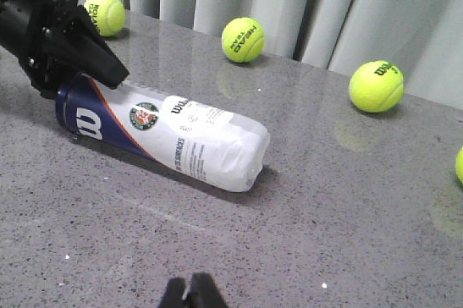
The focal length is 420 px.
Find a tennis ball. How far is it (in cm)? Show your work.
Pixel: (244, 41)
Opposite edges: (222, 39), (264, 39)
Apparent size = 264 - 222 = 42 px
Physical size ~ 6.4 cm
Depth = focal length * physical size / apparent size = 420 * 6.4 / 42 = 64.0 cm
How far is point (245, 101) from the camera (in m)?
0.573
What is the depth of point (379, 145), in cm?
51.7
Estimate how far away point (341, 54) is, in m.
0.658
